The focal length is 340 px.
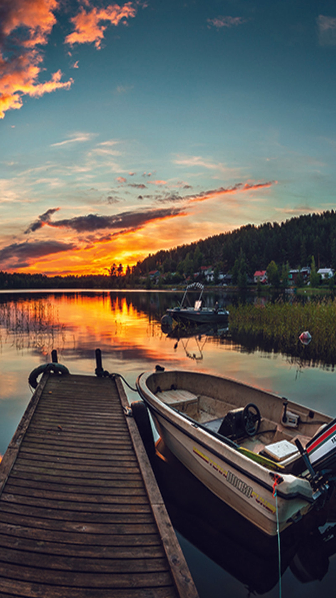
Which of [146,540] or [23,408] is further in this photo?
[23,408]

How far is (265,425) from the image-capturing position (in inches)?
285

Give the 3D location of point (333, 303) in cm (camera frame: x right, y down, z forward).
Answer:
(1281, 32, 2603)

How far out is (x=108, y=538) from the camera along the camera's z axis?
13.0 feet

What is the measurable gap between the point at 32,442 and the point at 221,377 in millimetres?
4573

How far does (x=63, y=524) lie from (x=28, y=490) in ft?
3.14

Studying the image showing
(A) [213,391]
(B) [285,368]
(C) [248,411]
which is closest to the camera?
(C) [248,411]

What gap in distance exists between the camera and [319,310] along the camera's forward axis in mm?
24031

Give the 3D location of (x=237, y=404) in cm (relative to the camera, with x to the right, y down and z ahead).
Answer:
(167, 252, 806)

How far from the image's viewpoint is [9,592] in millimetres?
3182

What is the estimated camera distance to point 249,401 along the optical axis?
776 centimetres

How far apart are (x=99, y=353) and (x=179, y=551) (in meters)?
8.79

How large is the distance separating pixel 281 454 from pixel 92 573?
3359 mm

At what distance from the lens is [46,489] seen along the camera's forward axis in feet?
16.0

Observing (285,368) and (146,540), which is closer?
(146,540)

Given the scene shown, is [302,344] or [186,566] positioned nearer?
[186,566]

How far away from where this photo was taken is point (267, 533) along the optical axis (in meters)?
4.82

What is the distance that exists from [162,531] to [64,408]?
16.0 feet

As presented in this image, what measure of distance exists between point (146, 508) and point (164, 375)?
4677 millimetres

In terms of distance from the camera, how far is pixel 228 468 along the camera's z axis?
514 centimetres

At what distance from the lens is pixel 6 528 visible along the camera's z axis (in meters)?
3.98

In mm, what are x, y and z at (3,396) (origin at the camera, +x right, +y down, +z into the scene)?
(-6291, 3718, 12883)

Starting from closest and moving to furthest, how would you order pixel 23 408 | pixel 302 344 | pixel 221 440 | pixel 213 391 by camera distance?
1. pixel 221 440
2. pixel 213 391
3. pixel 23 408
4. pixel 302 344
